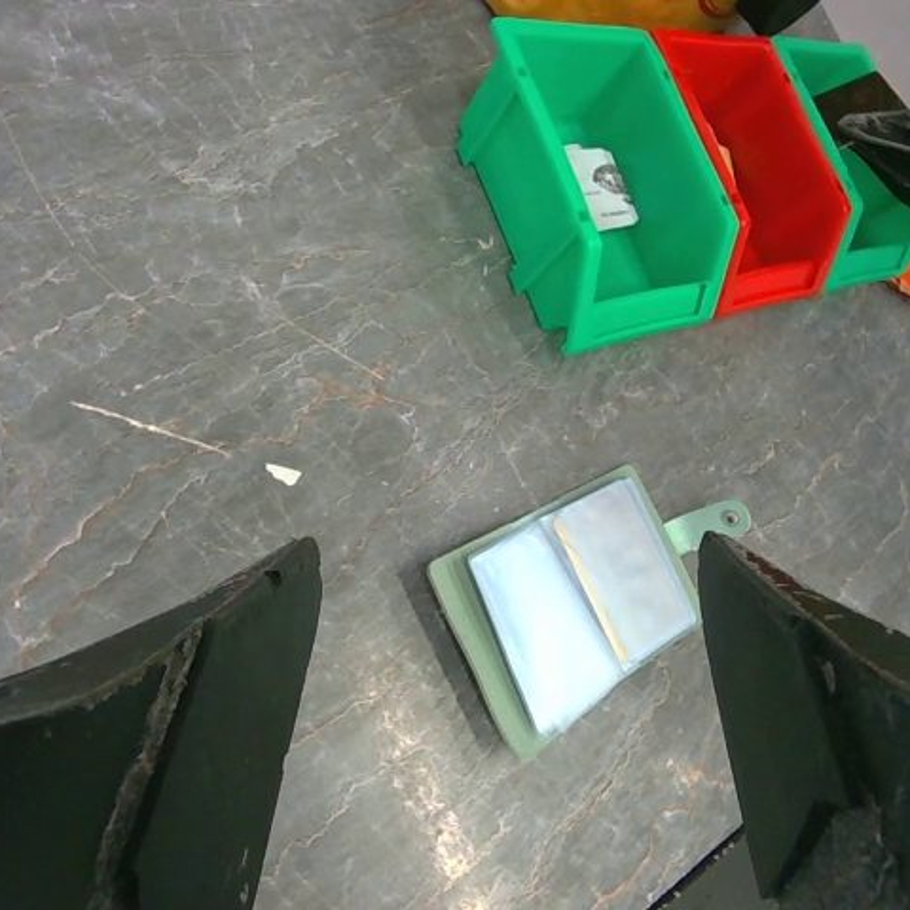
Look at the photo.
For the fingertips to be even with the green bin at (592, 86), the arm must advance 41.1 centimetres.
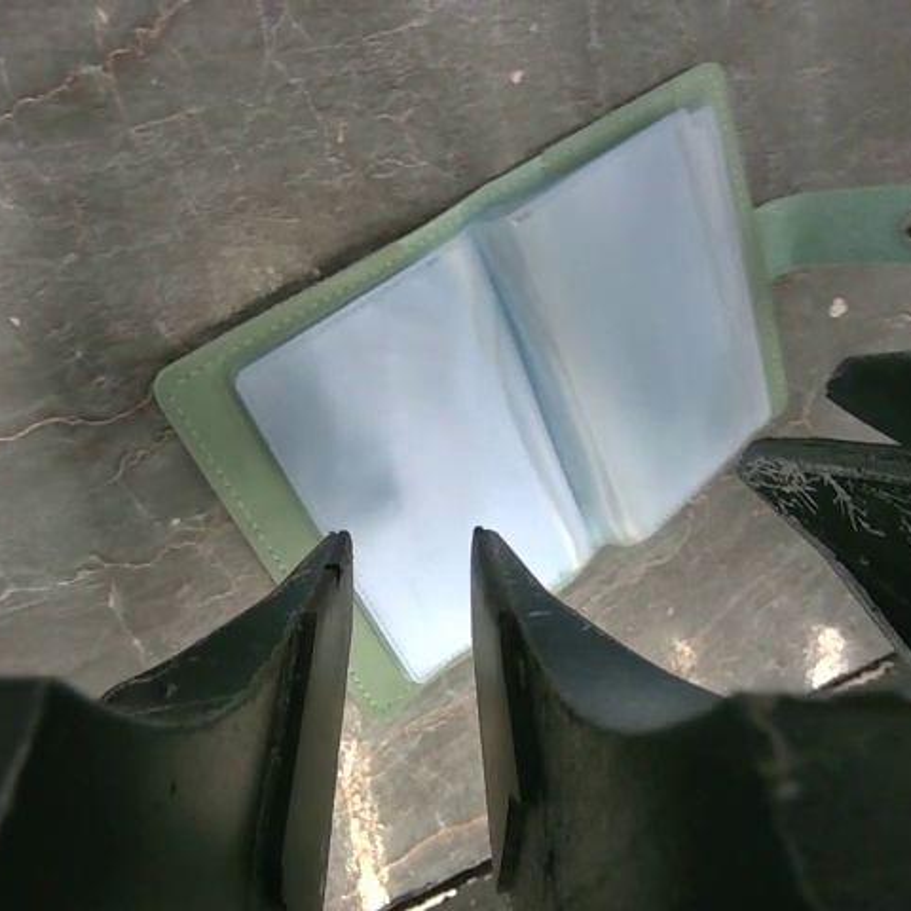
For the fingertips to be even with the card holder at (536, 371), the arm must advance 4.9 centimetres.
